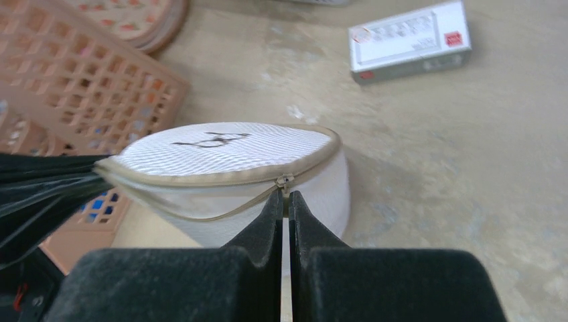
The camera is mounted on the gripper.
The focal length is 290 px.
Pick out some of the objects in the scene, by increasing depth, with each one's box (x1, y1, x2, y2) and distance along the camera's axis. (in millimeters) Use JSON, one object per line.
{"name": "white rectangular box", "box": [349, 1, 472, 85], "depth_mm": 281}
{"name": "pink plastic basket", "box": [0, 0, 189, 273], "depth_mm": 311}

